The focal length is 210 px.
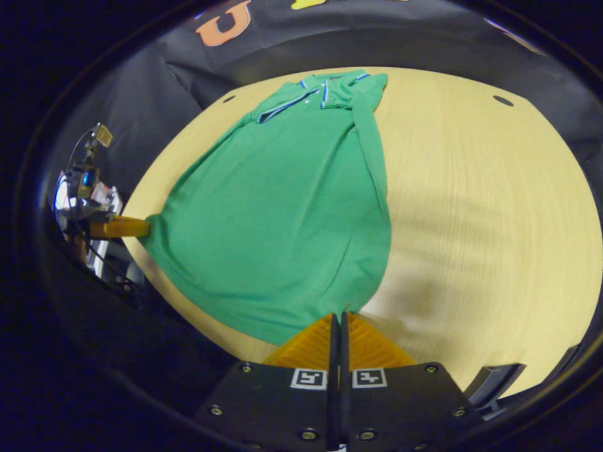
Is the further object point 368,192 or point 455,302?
point 368,192

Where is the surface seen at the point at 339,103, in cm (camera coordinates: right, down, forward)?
(5.3, -24.1, 28.5)

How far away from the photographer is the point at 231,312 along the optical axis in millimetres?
185

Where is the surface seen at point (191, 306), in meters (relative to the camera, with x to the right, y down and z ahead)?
(-0.147, 0.113, 0.214)

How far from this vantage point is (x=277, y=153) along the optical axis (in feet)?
0.89

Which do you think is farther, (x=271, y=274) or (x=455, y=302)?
(x=271, y=274)

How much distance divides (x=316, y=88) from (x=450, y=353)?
1.799 feet

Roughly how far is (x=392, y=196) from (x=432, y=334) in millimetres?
151

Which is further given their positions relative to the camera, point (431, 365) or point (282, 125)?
point (282, 125)

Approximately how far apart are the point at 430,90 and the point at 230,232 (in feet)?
1.52

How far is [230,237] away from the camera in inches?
9.00

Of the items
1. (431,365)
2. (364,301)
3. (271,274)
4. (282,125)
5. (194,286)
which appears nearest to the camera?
(431,365)

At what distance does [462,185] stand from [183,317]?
384 millimetres

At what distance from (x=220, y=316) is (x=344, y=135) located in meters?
0.29

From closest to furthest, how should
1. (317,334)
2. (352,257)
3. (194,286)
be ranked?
(317,334)
(352,257)
(194,286)

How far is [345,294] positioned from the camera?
156mm

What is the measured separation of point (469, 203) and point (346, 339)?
18.3 cm

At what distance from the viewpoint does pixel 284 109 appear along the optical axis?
0.34m

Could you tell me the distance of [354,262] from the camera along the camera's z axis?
16.5 centimetres

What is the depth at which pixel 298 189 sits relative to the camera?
0.23 meters

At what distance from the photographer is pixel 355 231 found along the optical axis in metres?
0.18

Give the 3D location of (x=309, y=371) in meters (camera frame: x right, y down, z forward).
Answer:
(0.000, 0.068, 0.063)

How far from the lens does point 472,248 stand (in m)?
0.13
